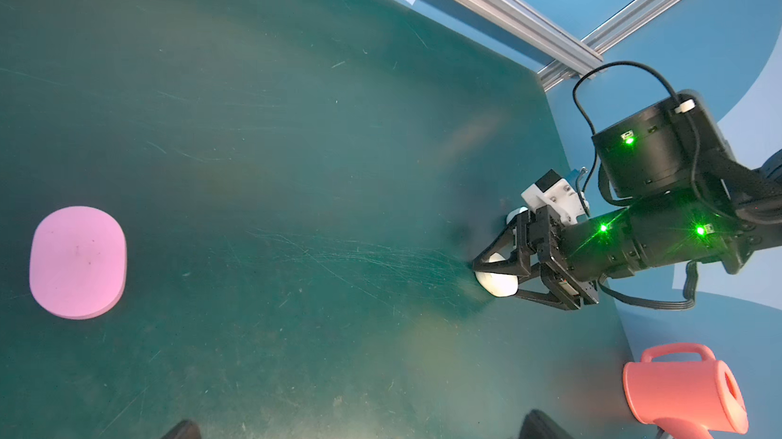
The longest side of the pink oval case is approximately 59 millimetres.
The z-distance from the camera to the pink oval case is 172 millimetres.
From the lens, the dark green mat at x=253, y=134 is about 276 millimetres away.
The estimated distance from the dark green mat to the pink oval case at x=77, y=263 is 156 millimetres.
